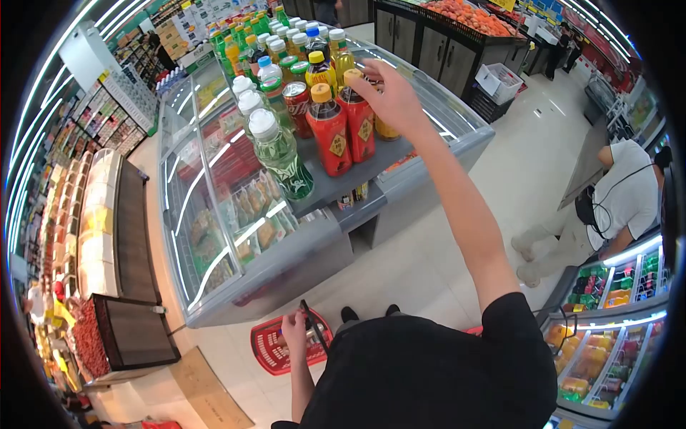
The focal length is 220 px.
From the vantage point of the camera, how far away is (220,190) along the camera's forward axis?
4.853 feet

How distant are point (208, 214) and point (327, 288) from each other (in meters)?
0.88

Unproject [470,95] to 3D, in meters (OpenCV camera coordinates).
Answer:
(1.359, -1.302, 1.774)

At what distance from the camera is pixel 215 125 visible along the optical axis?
1409 mm

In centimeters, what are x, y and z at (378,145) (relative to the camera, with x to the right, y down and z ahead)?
(8.2, -16.5, 47.7)

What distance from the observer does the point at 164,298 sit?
1.49 m

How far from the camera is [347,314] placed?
1.36 meters

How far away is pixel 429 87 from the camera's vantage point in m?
1.03

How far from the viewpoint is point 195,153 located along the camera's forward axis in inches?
46.33

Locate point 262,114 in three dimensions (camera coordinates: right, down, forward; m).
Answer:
(-0.111, -0.144, 0.266)

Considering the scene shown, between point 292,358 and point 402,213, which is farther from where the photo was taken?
point 402,213

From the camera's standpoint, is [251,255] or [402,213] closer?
[251,255]

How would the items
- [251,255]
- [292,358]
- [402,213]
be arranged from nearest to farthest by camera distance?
[292,358], [251,255], [402,213]

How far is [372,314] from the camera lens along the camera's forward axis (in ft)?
4.43

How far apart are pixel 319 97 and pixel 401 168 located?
0.60 metres

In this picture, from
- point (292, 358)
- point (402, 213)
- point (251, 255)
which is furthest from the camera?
point (402, 213)

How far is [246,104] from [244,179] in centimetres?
136.6

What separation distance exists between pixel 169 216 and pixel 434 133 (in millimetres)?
1188

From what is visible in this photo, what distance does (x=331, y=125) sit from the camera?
0.33m

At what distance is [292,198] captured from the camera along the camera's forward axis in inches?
18.04

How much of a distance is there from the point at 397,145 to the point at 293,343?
0.55m

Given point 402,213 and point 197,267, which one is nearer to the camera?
point 197,267

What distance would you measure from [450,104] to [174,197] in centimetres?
167.8
